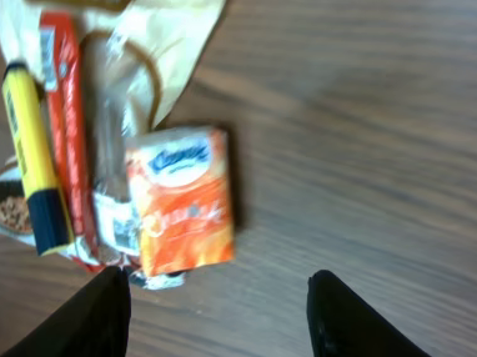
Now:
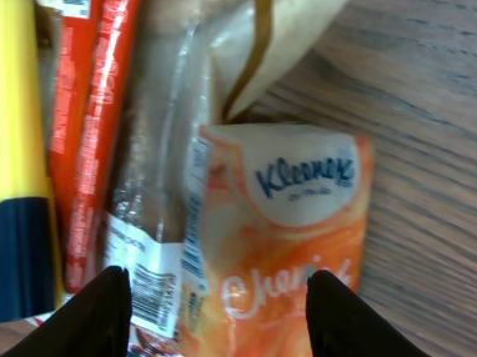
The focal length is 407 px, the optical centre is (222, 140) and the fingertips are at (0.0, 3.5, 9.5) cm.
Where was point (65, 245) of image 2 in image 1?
[71, 211]
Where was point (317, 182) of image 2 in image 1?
[184, 162]
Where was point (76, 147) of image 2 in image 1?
[66, 159]
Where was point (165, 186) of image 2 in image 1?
[118, 173]
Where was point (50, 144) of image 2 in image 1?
[54, 158]
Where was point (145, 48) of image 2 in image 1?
[94, 97]
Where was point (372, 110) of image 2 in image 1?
[233, 110]
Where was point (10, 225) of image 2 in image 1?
[39, 204]
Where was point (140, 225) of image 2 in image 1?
[109, 195]
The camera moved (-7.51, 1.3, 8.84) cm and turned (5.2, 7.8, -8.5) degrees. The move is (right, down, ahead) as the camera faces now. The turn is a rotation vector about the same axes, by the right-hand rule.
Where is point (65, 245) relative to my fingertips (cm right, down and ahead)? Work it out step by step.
Same point in image 1: (71, 211)
Lens distortion: small
With the camera's turn undone = (71, 211) rotated by (-5.2, -7.8, 8.5) degrees = (-12, 226)
Disparity in x = -12 - 65 = -77 px
Pixels from centre = -12 - 222 = -234 px
Depth = (focal length × move right - pixels from centre × move ahead) / disparity = (407 × (-7.51) - (-234) × 8.84) / (-77) = (-3056.57 - (-2068.56)) / (-77) = -988.01 / (-77) = 12.8 cm
Right of the camera = (x - centre x) × depth / focal length = (65 - 222) × 12.8 / 407 = -4.9 cm
Down from the camera = (y - centre y) × depth / focal length = (245 - 140) × 12.8 / 407 = 3.3 cm
From the fingertips = (right, down, depth) - fingertips = (-4.9, 3.3, 12.8) - (0.0, 3.5, 9.5) = (-4.9, -0.2, 3.3) cm
Is that point where the fingertips would close? no
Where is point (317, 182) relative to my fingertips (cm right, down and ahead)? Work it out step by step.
Same point in image 1: (184, 162)
Lens distortion: small
With the camera's turn undone = (184, 162) rotated by (-5.2, -7.8, 8.5) degrees = (121, 190)
Disparity in x = 121 - 317 = -196 px
Pixels from centre = 121 - 222 = -101 px
Depth = (focal length × move right - pixels from centre × move ahead) / disparity = (407 × (-7.51) - (-101) × 8.84) / (-196) = (-3056.57 - (-892.84)) / (-196) = -2163.73 / (-196) = 11.0 cm
Right of the camera = (x - centre x) × depth / focal length = (317 - 222) × 11.0 / 407 = 2.6 cm
Down from the camera = (y - centre y) × depth / focal length = (182 - 140) × 11.0 / 407 = 1.1 cm
From the fingertips = (right, down, depth) - fingertips = (2.6, 1.1, 11.0) - (0.0, 3.5, 9.5) = (2.6, -2.4, 1.5) cm
Is that point where the fingertips would close? no
